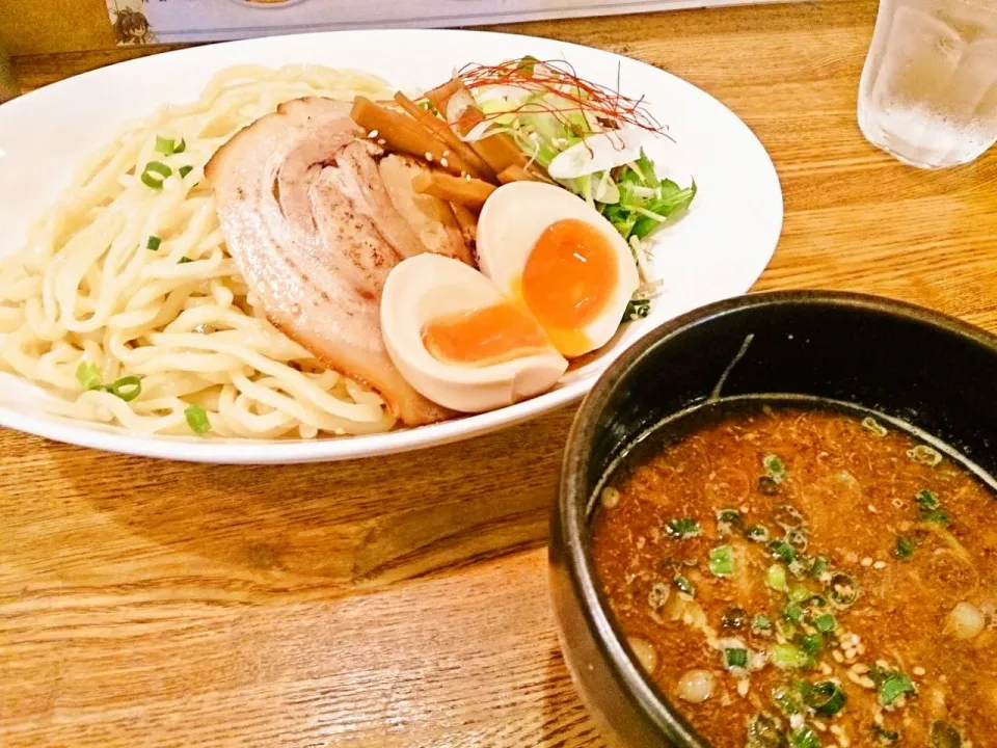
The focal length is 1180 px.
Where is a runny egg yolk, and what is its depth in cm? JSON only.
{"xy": [569, 279], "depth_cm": 35.1}
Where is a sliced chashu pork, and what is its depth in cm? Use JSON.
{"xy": [320, 238], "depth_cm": 34.4}
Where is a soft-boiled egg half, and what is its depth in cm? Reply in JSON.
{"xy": [463, 337], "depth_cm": 32.8}
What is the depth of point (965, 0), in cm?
41.1
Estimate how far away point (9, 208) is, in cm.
37.0
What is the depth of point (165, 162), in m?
0.38
